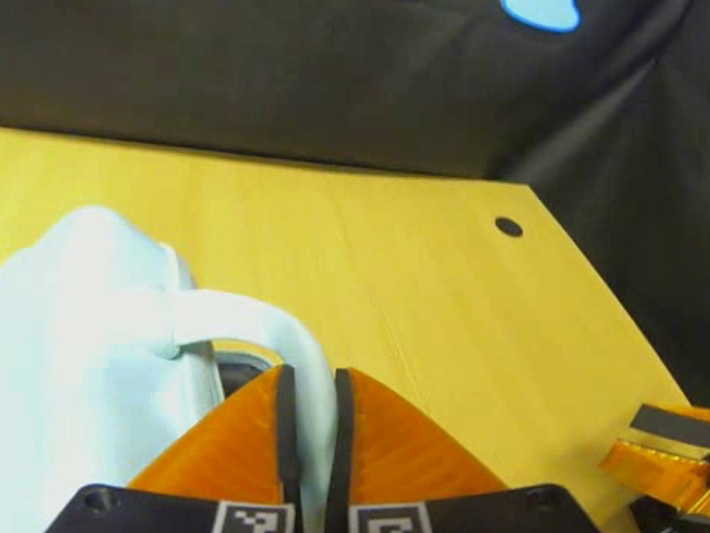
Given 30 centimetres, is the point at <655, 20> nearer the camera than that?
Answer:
Nope
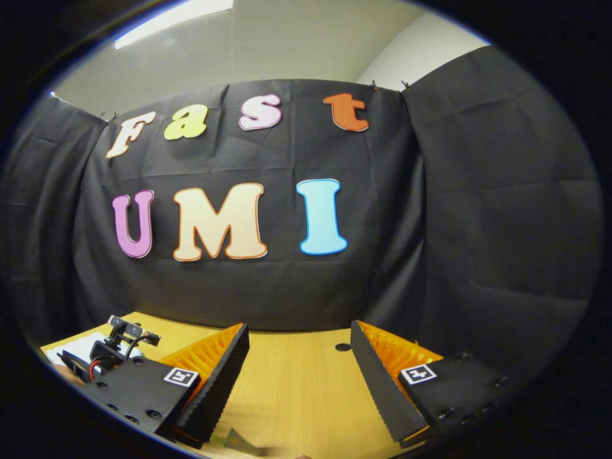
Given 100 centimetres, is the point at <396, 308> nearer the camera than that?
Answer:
Yep
